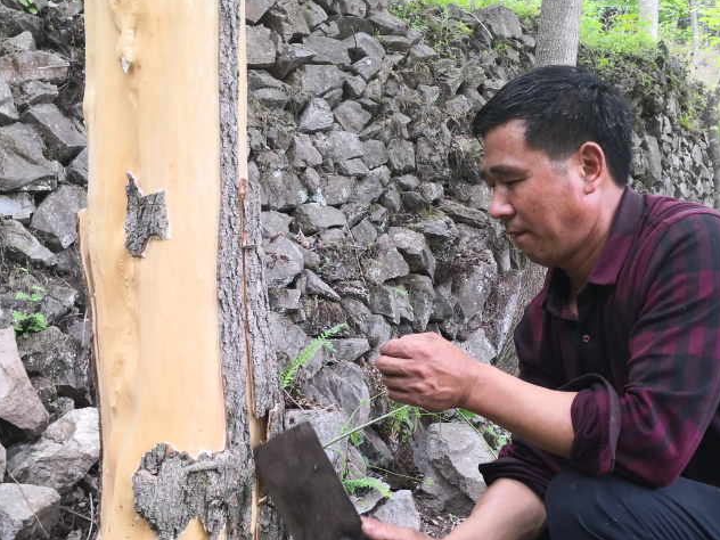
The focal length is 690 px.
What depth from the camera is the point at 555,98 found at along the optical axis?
6.21 feet

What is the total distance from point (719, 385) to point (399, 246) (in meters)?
3.08

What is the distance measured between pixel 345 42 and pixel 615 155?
3497 mm

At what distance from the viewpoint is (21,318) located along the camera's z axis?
3.02 meters

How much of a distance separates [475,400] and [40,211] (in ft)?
8.33

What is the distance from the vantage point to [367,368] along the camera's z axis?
12.7ft

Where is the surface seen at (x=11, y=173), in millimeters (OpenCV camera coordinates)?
(-1642, -450, 3337)

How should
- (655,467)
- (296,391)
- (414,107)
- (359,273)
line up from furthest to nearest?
(414,107)
(359,273)
(296,391)
(655,467)

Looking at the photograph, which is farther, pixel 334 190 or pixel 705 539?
pixel 334 190

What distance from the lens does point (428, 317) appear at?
14.8ft

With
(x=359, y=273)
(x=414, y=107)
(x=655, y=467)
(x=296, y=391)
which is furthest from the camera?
(x=414, y=107)

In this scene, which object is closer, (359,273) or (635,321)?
(635,321)

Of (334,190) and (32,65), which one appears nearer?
(32,65)

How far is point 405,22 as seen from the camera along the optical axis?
18.4 feet

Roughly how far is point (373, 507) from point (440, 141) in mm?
3078

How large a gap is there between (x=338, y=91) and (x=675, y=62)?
220 inches

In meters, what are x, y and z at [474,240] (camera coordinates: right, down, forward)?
(0.82, -0.20, 4.92)

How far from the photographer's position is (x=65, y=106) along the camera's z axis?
3750 mm

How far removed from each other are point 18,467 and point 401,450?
1.83 m

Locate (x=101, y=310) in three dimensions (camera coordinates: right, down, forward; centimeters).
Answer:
(-65, 10, 176)

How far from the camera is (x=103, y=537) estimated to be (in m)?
1.73

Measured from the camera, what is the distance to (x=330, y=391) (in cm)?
356

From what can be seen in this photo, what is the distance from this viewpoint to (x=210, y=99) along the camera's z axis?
179 centimetres
